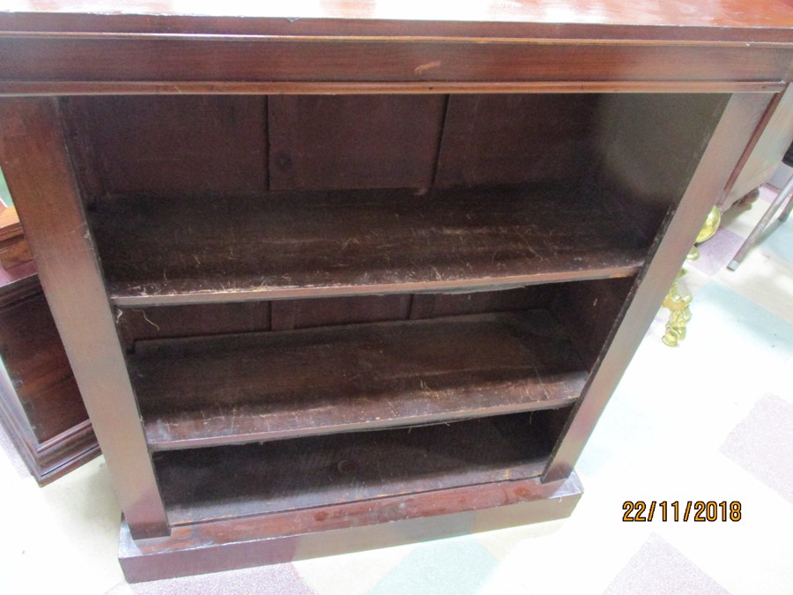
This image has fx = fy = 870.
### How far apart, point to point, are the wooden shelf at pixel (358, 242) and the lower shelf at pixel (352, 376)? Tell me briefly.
Roughly 0.32 meters.

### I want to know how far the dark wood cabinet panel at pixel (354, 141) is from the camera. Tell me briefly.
Around 1.51 meters.

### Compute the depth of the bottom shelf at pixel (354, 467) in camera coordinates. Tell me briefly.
Somewhere near 1.83 meters.

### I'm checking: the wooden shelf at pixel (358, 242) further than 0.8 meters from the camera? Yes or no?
yes

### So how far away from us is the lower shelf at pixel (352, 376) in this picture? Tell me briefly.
About 1.66 meters.

